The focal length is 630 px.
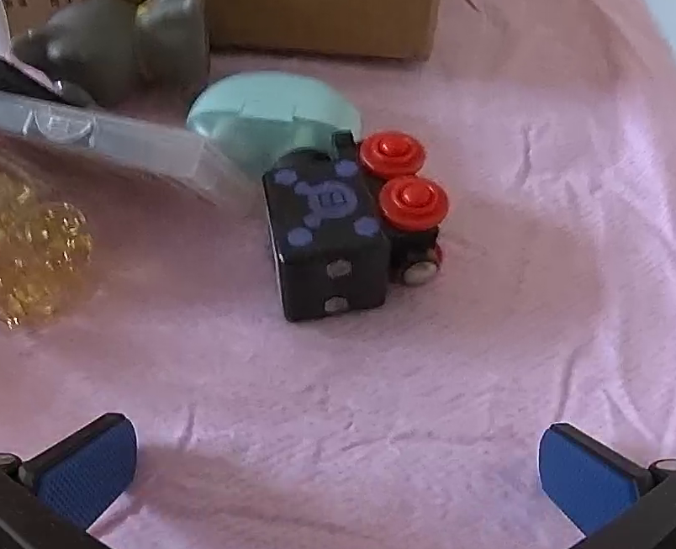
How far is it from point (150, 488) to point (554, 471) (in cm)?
9.4

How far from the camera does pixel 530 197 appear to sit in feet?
0.691

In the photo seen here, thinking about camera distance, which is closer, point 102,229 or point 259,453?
point 259,453

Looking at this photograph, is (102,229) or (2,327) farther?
(102,229)

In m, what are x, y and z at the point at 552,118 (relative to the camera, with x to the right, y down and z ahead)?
(0.087, -0.064, 0.240)

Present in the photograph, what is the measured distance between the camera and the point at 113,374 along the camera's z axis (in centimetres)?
16.1

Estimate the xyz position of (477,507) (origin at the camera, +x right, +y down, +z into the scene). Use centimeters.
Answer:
(3.4, 5.7, 14.3)

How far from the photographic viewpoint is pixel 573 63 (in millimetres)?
268

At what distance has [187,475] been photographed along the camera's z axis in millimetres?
145

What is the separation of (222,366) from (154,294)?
0.107ft

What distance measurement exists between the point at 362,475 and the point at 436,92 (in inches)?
6.36

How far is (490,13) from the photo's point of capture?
29.4cm

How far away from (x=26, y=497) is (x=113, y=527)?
0.225ft

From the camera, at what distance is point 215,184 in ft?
0.539

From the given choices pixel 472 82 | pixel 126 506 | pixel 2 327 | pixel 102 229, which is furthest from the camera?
pixel 472 82

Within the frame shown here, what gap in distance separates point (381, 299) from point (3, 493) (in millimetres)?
118

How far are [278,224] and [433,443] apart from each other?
0.226 feet

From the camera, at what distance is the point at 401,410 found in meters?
0.159

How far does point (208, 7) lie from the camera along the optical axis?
0.777ft

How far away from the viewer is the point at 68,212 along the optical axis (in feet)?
0.530

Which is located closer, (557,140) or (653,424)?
(653,424)

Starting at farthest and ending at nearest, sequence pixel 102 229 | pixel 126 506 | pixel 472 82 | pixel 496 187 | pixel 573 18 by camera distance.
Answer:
pixel 573 18 > pixel 472 82 > pixel 496 187 > pixel 102 229 > pixel 126 506

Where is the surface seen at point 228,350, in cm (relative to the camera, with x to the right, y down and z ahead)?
(-3.0, 2.1, 16.9)
